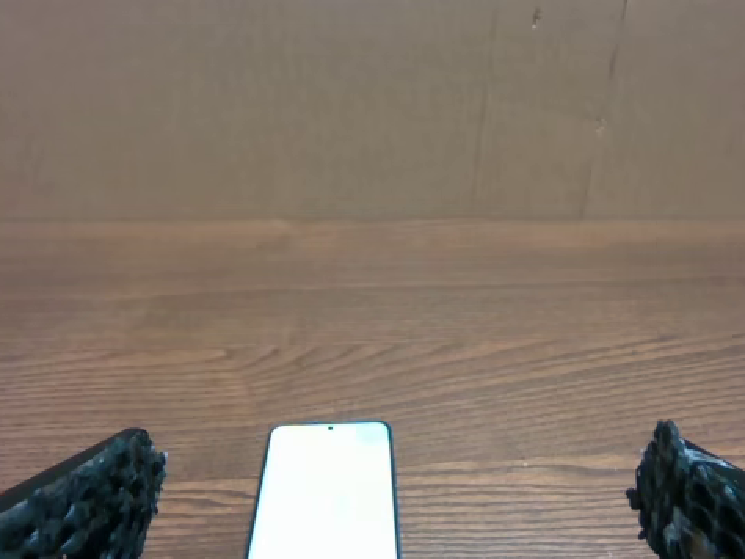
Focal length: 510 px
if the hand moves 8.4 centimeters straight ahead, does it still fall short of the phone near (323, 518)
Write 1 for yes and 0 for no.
1
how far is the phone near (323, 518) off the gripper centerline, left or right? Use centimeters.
left: 4.3
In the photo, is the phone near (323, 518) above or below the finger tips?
below
